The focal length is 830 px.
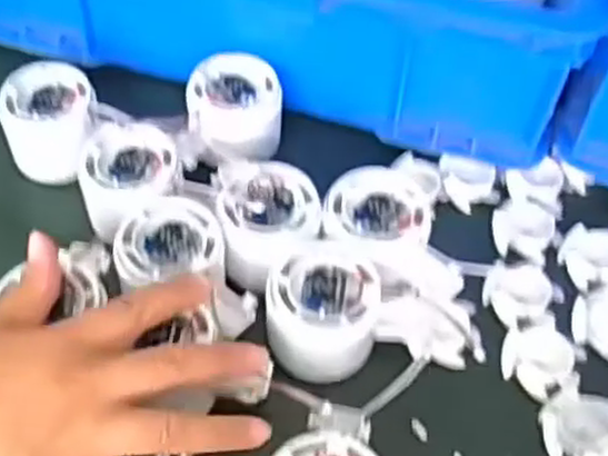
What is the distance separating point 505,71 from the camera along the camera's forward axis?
48.0 cm

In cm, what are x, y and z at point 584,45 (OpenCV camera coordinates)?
(14.8, -9.7, 45.3)

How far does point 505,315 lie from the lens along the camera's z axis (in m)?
0.469

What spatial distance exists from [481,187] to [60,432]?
0.987ft

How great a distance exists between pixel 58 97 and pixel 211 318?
7.32 inches

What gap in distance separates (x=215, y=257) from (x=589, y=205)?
0.238m

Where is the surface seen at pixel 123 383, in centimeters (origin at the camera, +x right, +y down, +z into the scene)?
(-7.9, 6.8, 35.5)

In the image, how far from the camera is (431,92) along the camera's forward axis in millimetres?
508

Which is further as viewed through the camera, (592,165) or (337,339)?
(592,165)

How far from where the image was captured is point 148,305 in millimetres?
386

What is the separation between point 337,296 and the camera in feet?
1.382

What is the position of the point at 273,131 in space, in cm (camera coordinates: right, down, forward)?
(-2.0, -6.1, 52.3)

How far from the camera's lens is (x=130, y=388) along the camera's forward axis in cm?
35.4

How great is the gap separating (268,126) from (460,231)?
0.442 ft

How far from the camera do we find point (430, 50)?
0.484 metres

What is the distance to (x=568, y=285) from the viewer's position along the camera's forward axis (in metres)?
0.476

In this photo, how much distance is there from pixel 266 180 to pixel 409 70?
0.113 meters

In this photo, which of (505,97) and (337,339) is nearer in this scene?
(337,339)

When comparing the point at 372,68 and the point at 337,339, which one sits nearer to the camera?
the point at 337,339

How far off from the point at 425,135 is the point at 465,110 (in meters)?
0.031

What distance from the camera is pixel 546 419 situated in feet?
1.404
